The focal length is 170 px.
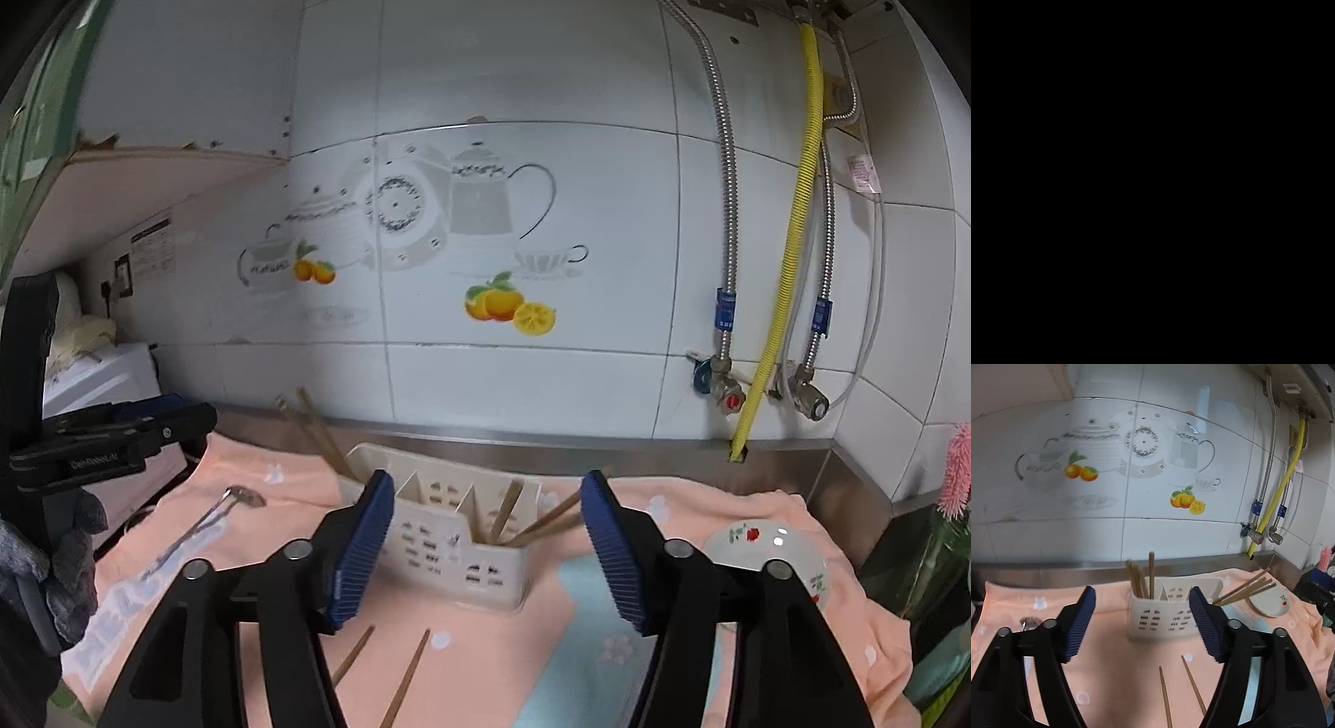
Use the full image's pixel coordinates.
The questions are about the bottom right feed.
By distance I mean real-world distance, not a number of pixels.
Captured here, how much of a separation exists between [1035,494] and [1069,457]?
100 mm

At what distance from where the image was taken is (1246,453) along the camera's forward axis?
373mm

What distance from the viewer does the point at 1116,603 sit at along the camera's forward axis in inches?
15.58

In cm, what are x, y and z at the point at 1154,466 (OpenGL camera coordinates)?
(0.5, 16.1, -32.7)

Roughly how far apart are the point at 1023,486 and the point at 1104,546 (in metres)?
0.22

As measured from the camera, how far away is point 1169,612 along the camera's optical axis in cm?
29.4

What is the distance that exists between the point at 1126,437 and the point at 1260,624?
596mm

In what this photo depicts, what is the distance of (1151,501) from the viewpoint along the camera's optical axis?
0.36 m

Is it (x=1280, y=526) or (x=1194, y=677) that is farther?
(x=1280, y=526)

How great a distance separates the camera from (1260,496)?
424mm

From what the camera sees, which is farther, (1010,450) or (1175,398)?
(1175,398)

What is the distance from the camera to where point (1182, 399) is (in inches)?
10.37

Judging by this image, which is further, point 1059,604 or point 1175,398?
point 1059,604

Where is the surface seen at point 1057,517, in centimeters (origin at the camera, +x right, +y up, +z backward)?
(-19.5, 5.8, -31.1)

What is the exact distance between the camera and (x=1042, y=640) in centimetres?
6.0

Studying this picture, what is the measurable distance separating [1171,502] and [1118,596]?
0.25 meters

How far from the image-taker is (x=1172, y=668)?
0.948 feet

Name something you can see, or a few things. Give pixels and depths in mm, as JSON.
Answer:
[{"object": "caddy", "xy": [1163, 616], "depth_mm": 299}]
